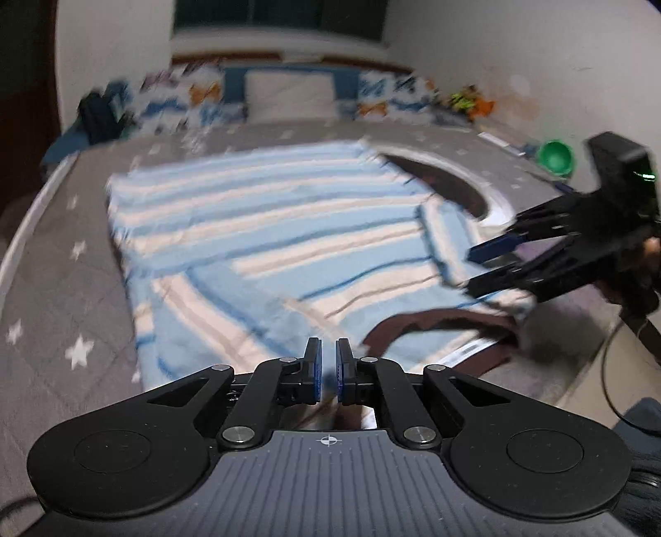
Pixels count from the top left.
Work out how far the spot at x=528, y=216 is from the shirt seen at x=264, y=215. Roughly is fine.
roughly 27 cm
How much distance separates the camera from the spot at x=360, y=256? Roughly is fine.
roughly 26 cm
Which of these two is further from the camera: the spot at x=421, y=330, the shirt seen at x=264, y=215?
the shirt seen at x=264, y=215
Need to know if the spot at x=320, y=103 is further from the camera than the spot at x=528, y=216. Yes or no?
yes
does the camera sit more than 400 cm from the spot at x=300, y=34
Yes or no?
no
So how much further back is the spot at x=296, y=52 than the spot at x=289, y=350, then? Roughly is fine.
roughly 167 cm
